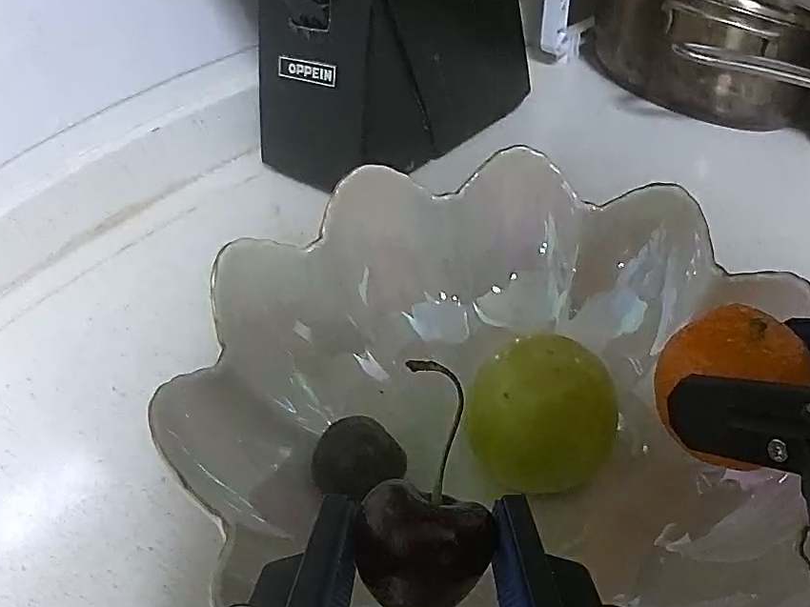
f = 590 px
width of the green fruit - 2 inches
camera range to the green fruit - 6 inches
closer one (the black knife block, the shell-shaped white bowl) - The shell-shaped white bowl
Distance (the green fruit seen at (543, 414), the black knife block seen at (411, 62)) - 8 inches
